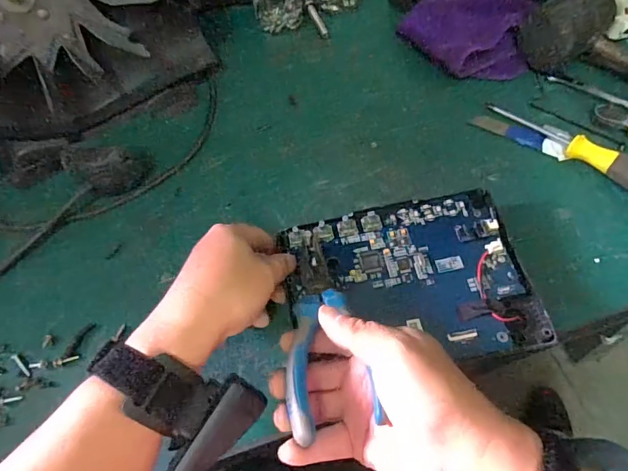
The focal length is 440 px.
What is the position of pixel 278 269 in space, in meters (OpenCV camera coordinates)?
(-0.025, 0.025, 0.322)

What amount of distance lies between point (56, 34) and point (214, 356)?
33.3 centimetres

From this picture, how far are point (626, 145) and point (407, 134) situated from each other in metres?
0.21

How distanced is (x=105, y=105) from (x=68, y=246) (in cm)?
16.7

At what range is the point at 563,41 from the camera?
0.45 meters

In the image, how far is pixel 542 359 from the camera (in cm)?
111.6

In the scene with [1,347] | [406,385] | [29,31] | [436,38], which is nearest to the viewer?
[406,385]

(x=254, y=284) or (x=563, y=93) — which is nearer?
(x=254, y=284)

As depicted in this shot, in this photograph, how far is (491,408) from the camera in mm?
221

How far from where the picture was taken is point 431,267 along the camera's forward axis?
0.34 meters

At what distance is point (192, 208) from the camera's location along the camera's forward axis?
1.411 ft

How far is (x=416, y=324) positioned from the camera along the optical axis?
0.32m

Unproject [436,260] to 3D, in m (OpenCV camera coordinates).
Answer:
(0.097, 0.020, 0.347)

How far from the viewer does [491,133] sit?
451 millimetres

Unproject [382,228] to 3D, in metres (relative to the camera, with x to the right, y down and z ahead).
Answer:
(0.058, -0.006, 0.367)

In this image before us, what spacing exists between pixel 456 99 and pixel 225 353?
352 mm

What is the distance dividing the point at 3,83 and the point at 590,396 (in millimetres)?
1282

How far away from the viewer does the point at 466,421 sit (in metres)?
0.22

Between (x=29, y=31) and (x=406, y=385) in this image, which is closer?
(x=406, y=385)

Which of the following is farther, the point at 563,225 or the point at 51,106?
the point at 51,106

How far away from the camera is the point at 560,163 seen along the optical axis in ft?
1.40

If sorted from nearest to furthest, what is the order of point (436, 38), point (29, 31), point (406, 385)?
point (406, 385)
point (29, 31)
point (436, 38)

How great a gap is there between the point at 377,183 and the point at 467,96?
0.502 ft
